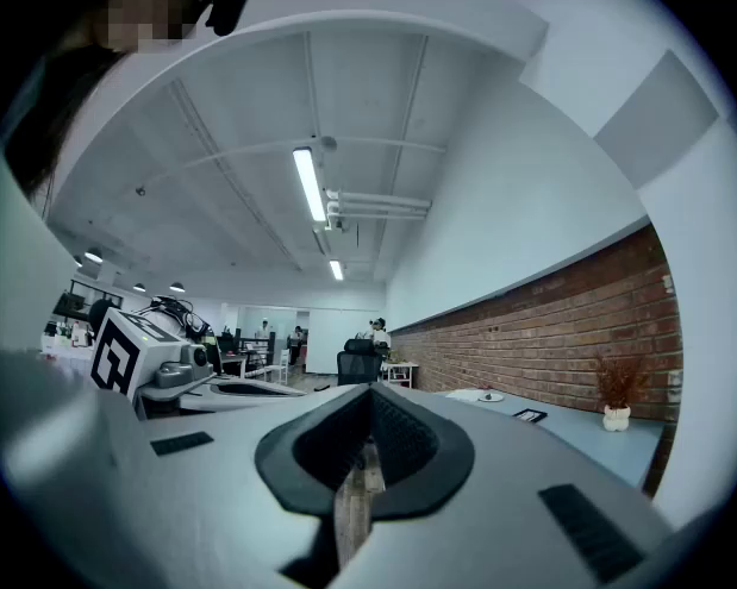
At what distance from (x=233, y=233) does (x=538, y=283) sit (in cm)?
510.1

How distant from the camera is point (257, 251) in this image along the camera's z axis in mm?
4541

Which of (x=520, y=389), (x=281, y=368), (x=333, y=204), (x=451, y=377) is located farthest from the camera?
(x=281, y=368)

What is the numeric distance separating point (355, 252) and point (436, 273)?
201.7 cm

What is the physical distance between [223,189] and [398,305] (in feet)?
13.433

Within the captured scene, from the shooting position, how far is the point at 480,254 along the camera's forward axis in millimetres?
1169

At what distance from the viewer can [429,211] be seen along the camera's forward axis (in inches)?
85.97

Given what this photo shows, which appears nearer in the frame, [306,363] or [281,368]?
[281,368]

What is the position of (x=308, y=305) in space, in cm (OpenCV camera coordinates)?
(-181.6, 32.6, 532.5)

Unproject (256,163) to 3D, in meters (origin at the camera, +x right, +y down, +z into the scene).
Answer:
(-1.599, -1.869, 1.996)

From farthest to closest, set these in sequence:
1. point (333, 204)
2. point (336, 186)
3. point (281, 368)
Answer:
point (281, 368), point (336, 186), point (333, 204)

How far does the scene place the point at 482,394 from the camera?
953mm

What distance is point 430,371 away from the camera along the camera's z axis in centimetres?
225.1

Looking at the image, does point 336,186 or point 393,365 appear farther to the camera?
point 393,365

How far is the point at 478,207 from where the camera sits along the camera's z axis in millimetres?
1158

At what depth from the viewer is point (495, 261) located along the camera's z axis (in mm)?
998

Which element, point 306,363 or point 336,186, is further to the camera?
point 306,363

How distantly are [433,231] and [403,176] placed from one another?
0.852 metres

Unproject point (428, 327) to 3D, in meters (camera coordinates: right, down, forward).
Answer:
(0.863, 0.484, 2.503)

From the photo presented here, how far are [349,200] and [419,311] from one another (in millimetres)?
1795

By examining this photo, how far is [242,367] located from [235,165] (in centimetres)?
319.9

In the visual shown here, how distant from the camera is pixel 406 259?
3334mm

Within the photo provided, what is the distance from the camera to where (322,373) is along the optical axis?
15.929ft
